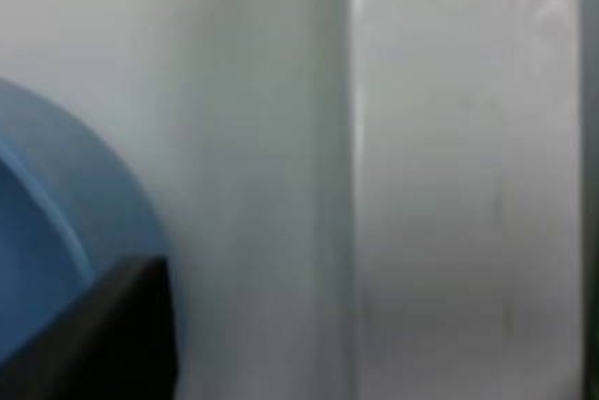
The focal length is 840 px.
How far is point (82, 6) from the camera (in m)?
0.173
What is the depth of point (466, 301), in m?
0.095
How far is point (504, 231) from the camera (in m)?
0.095
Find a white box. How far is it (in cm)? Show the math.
Position in the image: (464, 119)
Edge pixels: (353, 103), (578, 103)
Size in pixels = 578 − 353 = 225 px
True size ≈ 2.5 cm
Distance from the camera = focal length × true size ÷ size in pixels = 840 × 2.5 ÷ 225 = 9.3 cm
